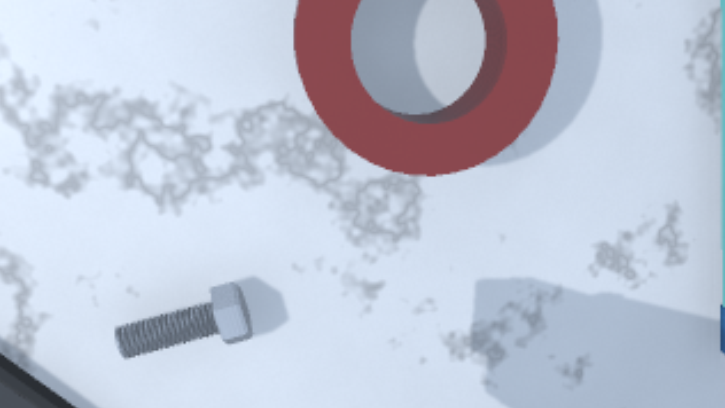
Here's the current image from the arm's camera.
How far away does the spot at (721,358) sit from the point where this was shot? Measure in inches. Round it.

8 in

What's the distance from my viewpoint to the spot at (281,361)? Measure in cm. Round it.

20 cm

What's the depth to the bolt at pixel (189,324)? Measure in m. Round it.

0.19 m

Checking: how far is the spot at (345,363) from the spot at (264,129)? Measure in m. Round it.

0.06 m

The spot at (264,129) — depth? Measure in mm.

189 mm

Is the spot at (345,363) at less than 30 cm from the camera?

yes

